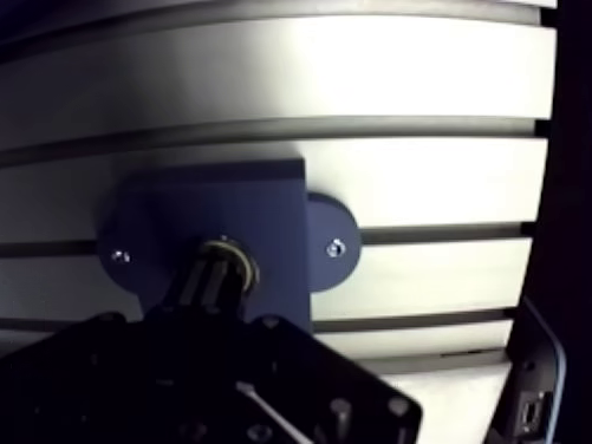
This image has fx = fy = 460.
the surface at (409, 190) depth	190 mm.
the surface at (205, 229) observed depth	173 mm.
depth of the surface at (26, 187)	189 mm.
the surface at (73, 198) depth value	192 mm.
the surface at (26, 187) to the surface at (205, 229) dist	98 mm.
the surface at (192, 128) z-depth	184 mm.
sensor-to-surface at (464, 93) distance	171 mm.
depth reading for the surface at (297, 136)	184 mm.
